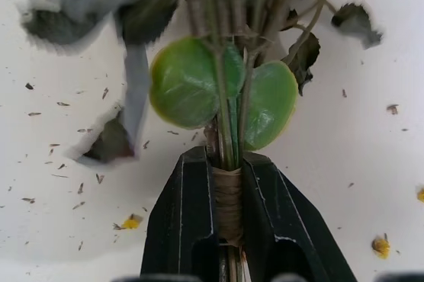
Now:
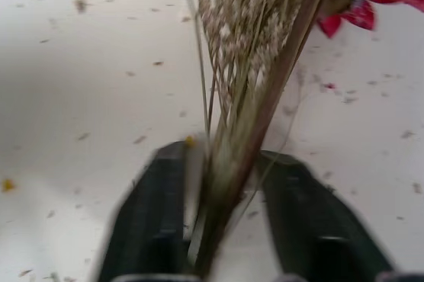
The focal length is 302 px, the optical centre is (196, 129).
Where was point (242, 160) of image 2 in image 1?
moved
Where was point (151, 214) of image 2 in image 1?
on the gripper
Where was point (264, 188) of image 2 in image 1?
on the gripper
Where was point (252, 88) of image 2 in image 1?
moved
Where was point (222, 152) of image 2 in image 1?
moved
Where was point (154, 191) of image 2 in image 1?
on the gripper
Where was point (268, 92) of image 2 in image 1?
moved
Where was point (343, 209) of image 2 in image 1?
on the gripper
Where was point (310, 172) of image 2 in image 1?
on the gripper
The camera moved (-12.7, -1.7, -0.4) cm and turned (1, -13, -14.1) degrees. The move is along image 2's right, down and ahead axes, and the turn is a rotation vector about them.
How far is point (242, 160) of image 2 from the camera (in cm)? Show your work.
Match in image 1: it moved, so can't triangulate
Depth by eye ≈ 8.6 cm
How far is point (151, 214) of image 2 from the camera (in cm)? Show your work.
Match in image 1: it moves with the camera, so can't triangulate
Depth by eye ≈ 6.7 cm
